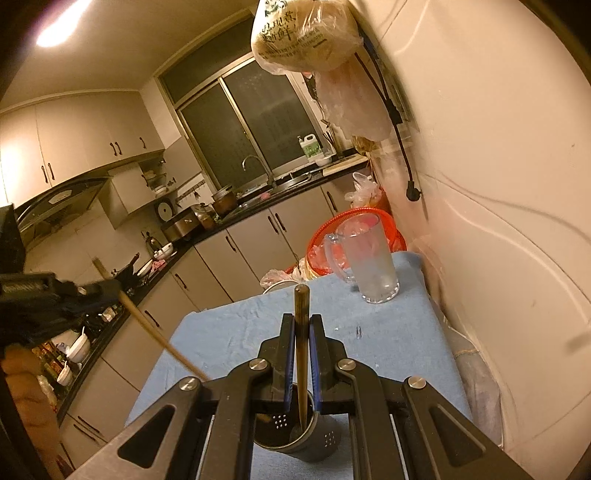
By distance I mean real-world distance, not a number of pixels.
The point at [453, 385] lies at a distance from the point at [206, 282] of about 1754 mm.
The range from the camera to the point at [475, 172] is 217 mm.
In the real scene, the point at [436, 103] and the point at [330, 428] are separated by 448 mm, point to point.
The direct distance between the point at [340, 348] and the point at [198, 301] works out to 1664 mm.
